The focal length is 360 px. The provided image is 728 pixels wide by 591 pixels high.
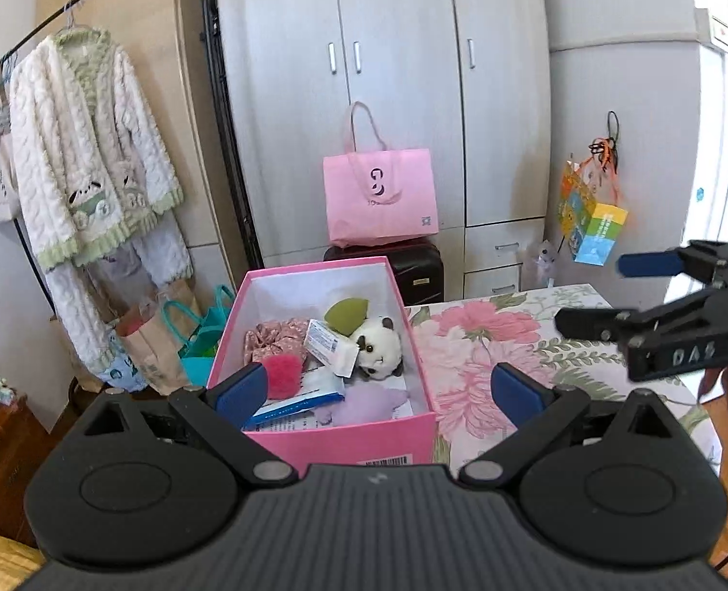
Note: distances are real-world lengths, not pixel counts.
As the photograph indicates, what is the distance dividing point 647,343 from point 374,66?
41.06 inches

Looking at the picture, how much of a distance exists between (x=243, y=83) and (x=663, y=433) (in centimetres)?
112.3

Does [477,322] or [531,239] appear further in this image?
[531,239]

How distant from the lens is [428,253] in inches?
40.46

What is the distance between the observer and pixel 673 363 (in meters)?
0.103

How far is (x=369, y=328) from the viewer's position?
1.405ft

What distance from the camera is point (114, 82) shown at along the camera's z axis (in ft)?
2.376

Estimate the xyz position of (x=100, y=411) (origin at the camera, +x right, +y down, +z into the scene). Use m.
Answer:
(-0.069, 0.031, 0.072)

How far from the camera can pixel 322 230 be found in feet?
3.774

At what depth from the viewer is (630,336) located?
131mm

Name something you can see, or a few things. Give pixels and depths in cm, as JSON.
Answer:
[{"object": "floral cloth", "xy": [271, 337], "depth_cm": 45.6}, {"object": "pink tote bag", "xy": [379, 196], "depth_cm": 99.1}, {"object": "white packet", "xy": [331, 347], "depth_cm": 42.0}, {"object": "flowered tablecloth", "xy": [493, 351], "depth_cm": 47.4}, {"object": "fleece jacket", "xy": [87, 177], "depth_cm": 67.6}, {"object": "green sponge", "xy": [345, 314], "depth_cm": 43.0}]

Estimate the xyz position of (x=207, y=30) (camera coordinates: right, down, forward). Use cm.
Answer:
(-55.7, -91.5, 91.3)

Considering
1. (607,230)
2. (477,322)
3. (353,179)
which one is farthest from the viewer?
(353,179)

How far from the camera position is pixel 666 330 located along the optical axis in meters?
0.114

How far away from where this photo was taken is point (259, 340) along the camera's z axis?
452 mm

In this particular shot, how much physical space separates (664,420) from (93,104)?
3.776ft

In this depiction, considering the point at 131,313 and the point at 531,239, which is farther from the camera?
the point at 531,239

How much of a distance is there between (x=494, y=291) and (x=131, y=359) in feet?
4.512
